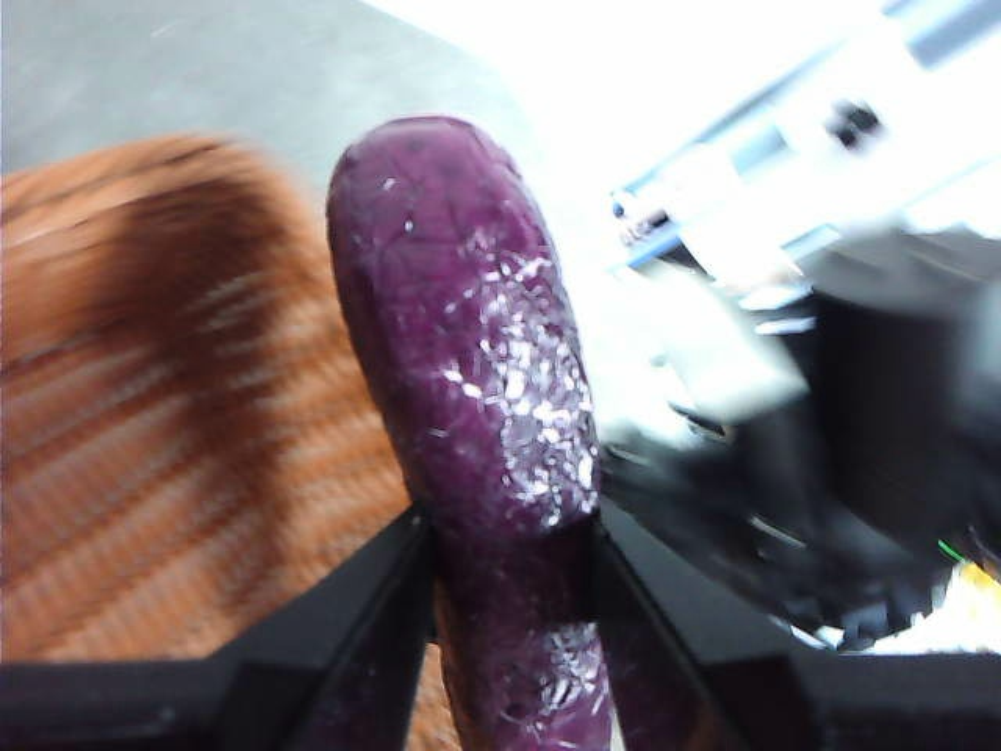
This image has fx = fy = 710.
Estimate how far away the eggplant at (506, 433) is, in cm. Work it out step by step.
Real size ≈ 3.3 cm
Endpoints: (400, 462), (594, 410)
Size in the image = √((594 − 400)² + (462 − 410)²) = 201 px
Distance = focal length × real size ÷ size in the image = 710 × 3.3 ÷ 201 = 11.7 cm
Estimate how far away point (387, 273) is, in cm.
10.7
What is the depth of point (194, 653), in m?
0.25
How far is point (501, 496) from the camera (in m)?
0.11
